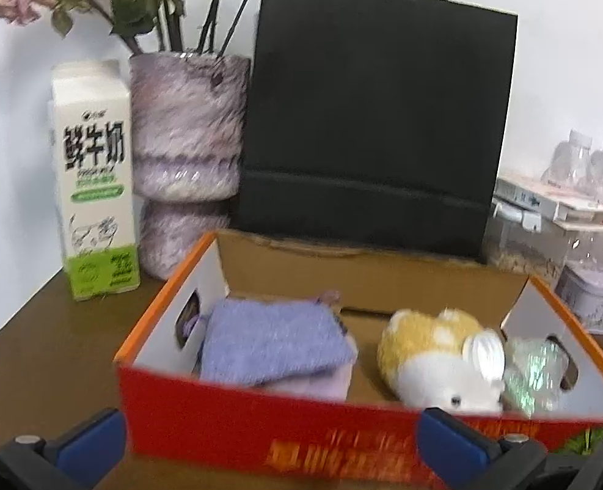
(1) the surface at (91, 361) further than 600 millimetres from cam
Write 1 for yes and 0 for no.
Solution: 0
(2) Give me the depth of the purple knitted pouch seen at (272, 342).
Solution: ~291 millimetres
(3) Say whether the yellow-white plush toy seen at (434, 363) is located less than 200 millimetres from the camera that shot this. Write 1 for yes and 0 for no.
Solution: 0
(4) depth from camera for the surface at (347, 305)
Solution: ~441 millimetres
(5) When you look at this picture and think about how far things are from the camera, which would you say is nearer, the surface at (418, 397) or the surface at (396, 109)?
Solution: the surface at (418, 397)
